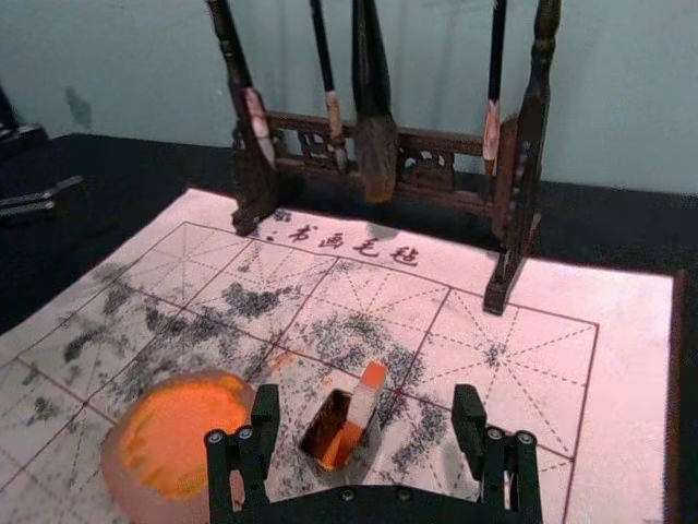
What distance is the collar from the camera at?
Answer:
no collar in view
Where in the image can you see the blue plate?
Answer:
no blue plate in view
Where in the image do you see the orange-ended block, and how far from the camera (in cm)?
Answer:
(366,395), 19.2 cm
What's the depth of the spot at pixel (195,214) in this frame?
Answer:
roughly 47.3 cm
